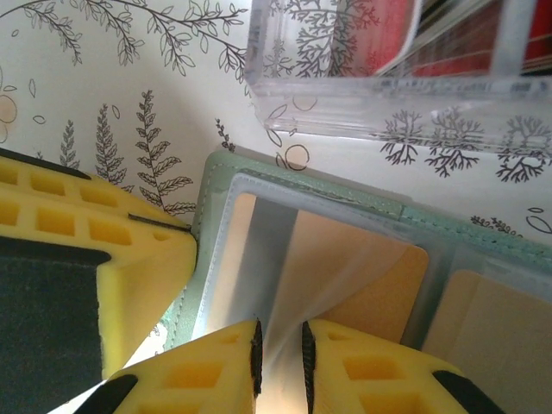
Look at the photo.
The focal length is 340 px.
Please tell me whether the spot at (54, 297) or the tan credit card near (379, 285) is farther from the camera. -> The tan credit card near (379, 285).
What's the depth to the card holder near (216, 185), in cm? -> Approximately 10.7 centimeters.
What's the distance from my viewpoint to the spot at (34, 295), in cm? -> Approximately 6.2 centimeters.
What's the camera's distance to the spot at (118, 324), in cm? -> Approximately 7.7 centimeters.
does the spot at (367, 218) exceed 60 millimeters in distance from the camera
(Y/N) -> Y.
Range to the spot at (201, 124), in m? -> Approximately 0.106 meters.
